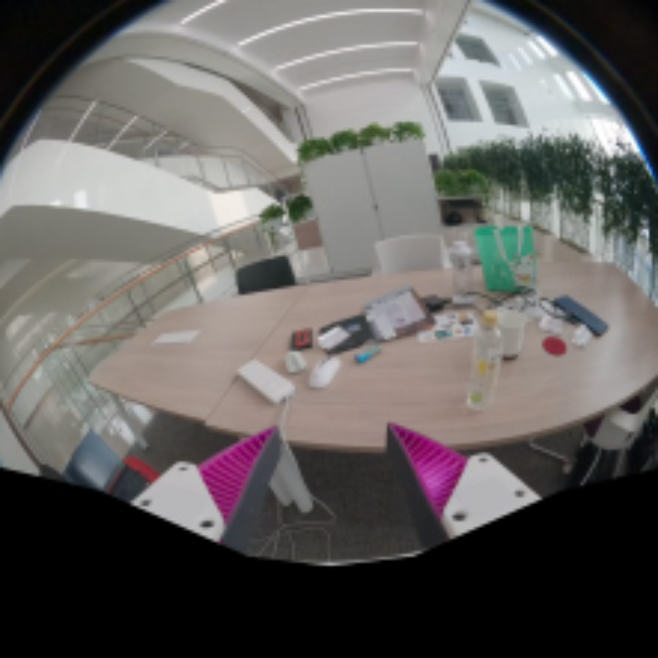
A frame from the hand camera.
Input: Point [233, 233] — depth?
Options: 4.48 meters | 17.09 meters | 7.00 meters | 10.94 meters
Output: 4.48 meters
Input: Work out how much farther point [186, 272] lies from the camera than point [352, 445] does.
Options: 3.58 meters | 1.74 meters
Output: 3.58 meters
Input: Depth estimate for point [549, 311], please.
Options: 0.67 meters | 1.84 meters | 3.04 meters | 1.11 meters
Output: 0.67 meters
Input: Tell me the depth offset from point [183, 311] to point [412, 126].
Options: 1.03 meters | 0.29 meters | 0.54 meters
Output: 0.54 meters
